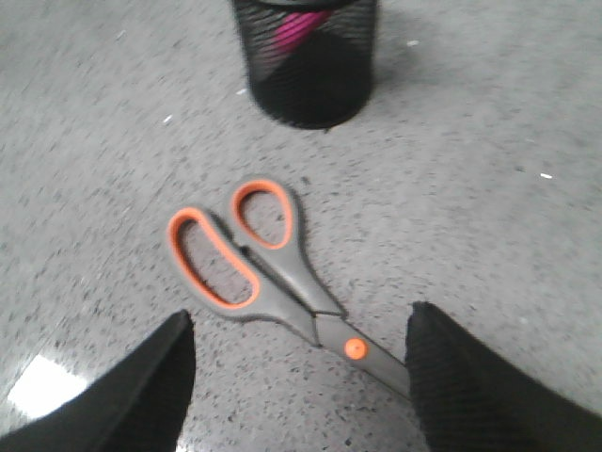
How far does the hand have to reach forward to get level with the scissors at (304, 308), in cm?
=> Approx. 10.2 cm.
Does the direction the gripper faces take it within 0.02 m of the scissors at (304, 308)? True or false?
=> False
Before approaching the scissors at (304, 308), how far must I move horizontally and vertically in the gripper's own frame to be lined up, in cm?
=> 0.1 cm right and 5.4 cm down.
